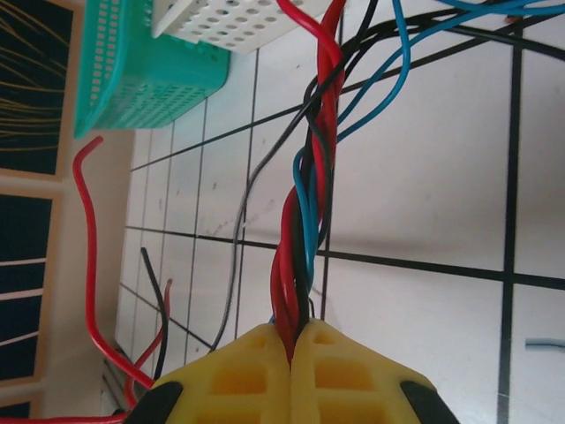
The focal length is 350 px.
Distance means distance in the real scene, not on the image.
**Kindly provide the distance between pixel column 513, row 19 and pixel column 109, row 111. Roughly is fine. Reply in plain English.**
Pixel column 513, row 19 and pixel column 109, row 111 are 34 centimeters apart.

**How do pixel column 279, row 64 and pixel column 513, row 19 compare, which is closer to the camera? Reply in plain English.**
Of pixel column 513, row 19 and pixel column 279, row 64, the one nearer the lens is pixel column 513, row 19.

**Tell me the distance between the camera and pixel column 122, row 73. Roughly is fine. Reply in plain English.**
The camera's distance to pixel column 122, row 73 comes out to 26 centimeters.

